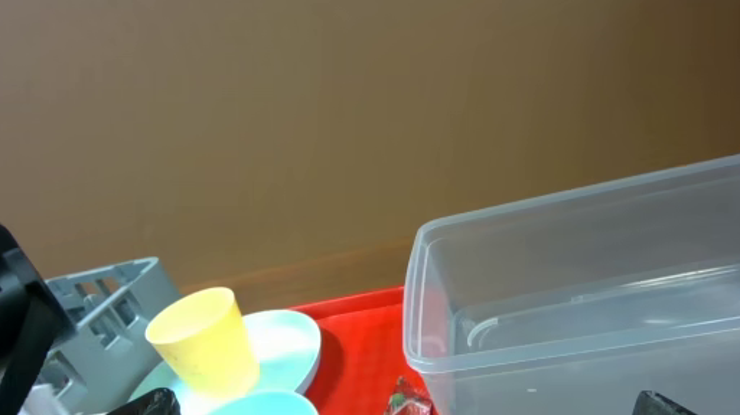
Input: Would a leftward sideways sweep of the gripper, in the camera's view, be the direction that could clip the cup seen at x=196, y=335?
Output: yes
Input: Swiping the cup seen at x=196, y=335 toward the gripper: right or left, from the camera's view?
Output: right
